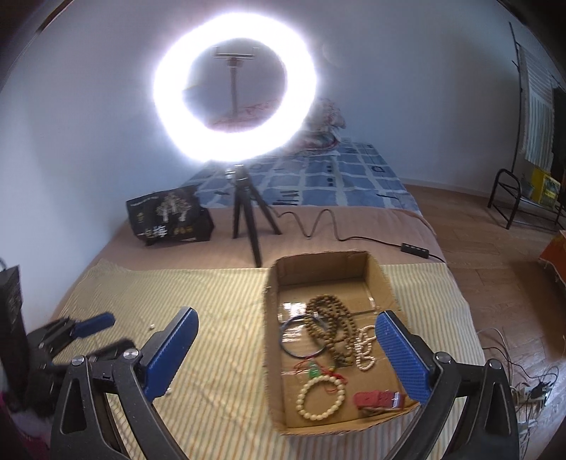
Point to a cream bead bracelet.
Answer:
(321, 398)

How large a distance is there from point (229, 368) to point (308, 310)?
14.8cm

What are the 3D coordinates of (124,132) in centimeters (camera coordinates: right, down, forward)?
(-58.6, -41.8, 56.0)

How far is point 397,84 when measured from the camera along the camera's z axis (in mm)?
1066

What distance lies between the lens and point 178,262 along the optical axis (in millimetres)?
467

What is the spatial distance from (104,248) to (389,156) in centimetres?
180.7

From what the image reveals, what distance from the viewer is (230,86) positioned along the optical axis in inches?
11.51

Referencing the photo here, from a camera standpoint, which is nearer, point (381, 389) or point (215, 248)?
point (381, 389)

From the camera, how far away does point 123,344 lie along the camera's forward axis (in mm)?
143

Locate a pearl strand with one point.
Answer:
(366, 349)

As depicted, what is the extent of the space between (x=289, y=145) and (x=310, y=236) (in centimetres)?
77.3

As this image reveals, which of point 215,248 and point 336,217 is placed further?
point 336,217

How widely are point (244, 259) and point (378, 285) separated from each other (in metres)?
0.277

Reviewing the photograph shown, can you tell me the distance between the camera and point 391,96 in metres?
1.143

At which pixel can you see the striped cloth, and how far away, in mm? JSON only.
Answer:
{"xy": [219, 318], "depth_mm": 340}

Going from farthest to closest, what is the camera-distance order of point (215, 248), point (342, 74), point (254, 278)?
1. point (342, 74)
2. point (215, 248)
3. point (254, 278)

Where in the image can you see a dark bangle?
[301, 338]

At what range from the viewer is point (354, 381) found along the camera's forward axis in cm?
23.4

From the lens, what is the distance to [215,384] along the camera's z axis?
0.248 m

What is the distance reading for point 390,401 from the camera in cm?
16.3

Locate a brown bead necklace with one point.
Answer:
(331,327)

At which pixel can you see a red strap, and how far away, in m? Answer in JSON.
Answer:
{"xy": [379, 400], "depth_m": 0.167}

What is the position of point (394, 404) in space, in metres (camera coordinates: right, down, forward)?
(0.115, 0.164, 0.160)
